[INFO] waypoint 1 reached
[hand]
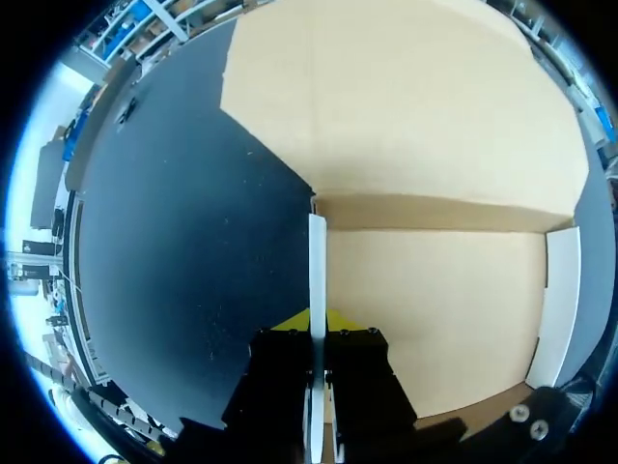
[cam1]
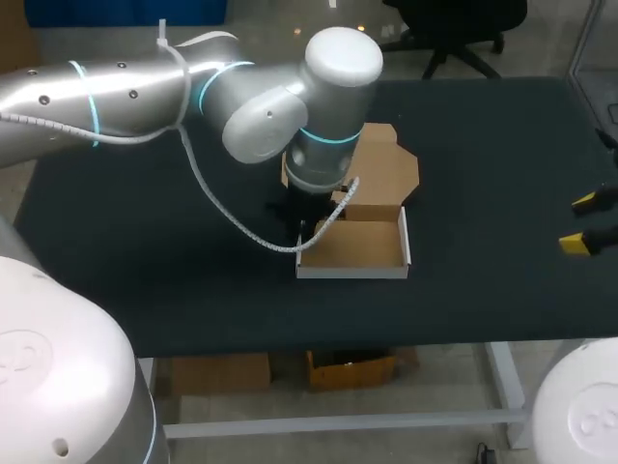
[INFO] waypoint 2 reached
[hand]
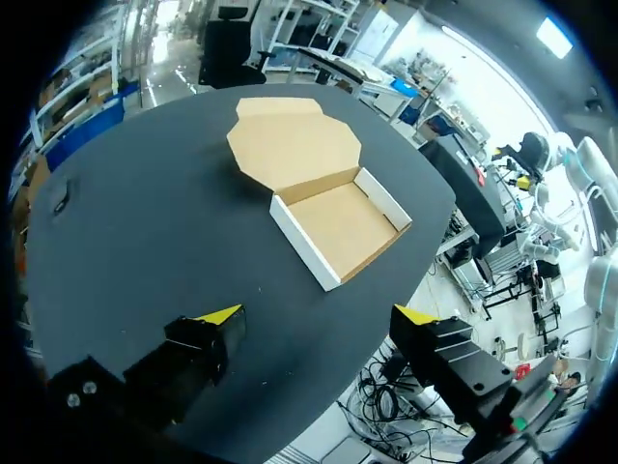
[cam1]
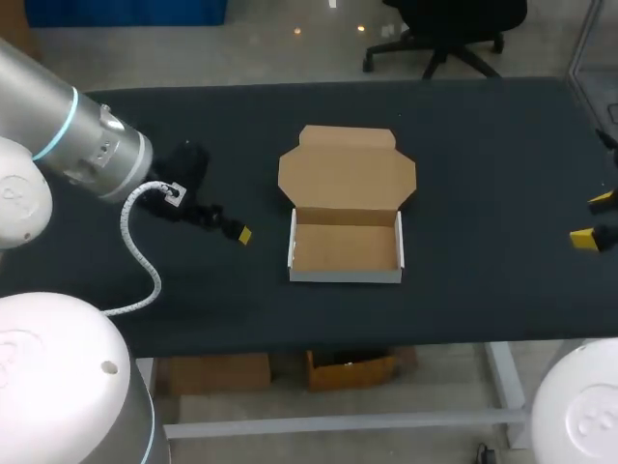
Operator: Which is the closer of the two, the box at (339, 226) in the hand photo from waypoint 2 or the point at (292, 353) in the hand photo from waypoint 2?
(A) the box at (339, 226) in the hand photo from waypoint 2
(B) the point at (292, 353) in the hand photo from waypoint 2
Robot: B
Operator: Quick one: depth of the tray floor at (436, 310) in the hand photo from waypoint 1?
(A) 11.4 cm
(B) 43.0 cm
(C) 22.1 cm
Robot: A
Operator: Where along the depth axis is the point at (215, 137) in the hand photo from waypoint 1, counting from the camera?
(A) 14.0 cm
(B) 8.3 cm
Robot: A
